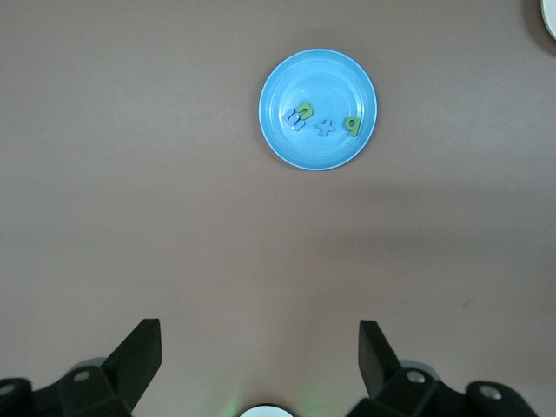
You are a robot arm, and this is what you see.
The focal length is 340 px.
Q1. The blue plate is how far from the camera in centimeters? Digits only.
A1. 58.6

Q2. Test: the blue plate width greater than 10 cm?
A2. yep

